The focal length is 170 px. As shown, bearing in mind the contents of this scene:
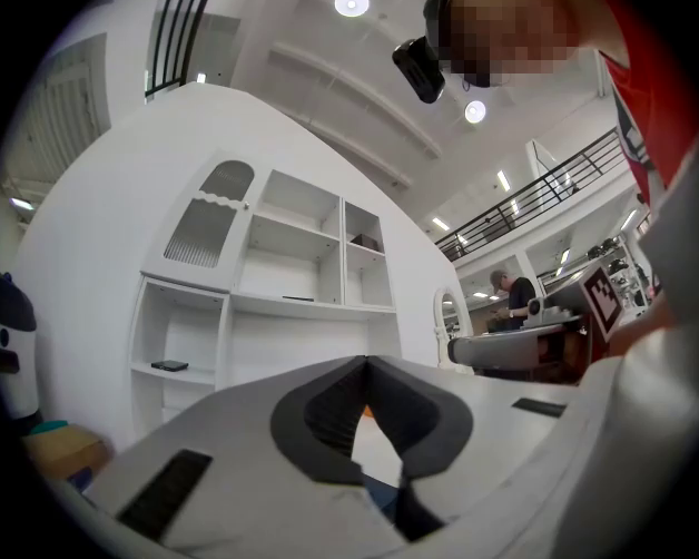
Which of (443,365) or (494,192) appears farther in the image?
(494,192)

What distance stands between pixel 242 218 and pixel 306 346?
0.587 meters

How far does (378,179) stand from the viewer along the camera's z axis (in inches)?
195.47

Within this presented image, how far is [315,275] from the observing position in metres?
0.888

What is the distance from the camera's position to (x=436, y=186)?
4836 mm

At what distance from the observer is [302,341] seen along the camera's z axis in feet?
2.360

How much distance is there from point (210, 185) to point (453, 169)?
6.311 metres

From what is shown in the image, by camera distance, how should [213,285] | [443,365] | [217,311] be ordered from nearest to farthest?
[213,285] < [217,311] < [443,365]

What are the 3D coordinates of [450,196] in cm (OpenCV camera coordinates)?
(328.7, -271.6, 465.8)

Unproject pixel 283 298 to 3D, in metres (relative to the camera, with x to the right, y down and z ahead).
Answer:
(-0.213, 0.063, 0.518)

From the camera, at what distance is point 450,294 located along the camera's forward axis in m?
1.607

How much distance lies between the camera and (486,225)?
3618mm

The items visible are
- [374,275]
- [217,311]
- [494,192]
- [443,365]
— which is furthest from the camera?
[494,192]

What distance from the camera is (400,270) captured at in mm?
1349

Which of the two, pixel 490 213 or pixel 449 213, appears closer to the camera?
pixel 490 213

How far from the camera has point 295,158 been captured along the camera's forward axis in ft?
3.772

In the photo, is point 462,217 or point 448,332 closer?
point 448,332

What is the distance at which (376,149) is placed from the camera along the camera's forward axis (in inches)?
165.33

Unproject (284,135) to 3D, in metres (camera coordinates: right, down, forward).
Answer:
(-0.596, -1.308, 1.188)

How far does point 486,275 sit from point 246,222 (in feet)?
17.037

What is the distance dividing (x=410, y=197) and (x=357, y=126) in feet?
9.854

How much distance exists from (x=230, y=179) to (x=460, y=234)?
5227mm

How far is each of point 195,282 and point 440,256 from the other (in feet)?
7.636
